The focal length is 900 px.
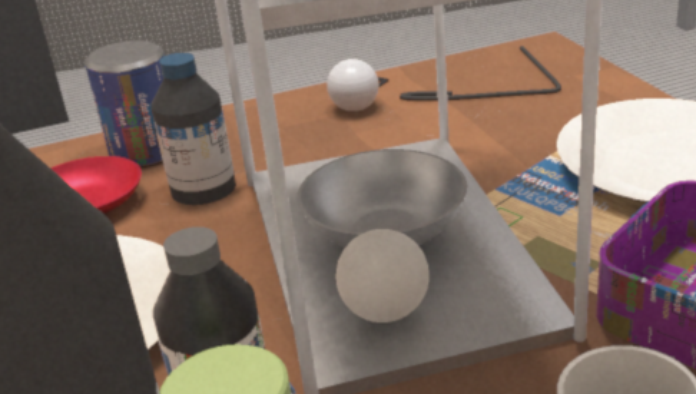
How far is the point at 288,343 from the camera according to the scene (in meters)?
0.663

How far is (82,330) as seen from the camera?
34.1 cm

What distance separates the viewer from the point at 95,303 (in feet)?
1.129

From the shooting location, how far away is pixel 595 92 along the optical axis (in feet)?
1.740

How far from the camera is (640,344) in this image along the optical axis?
61.5 cm

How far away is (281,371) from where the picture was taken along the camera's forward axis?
0.475 metres
